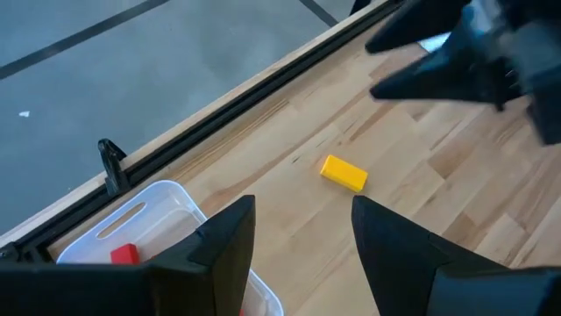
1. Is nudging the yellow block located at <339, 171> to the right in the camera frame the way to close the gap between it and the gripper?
No.
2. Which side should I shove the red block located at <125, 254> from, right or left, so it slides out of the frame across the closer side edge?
Right.
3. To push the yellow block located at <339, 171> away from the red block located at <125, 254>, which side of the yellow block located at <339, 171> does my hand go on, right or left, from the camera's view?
Left.
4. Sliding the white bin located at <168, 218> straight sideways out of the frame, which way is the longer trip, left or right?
Right.
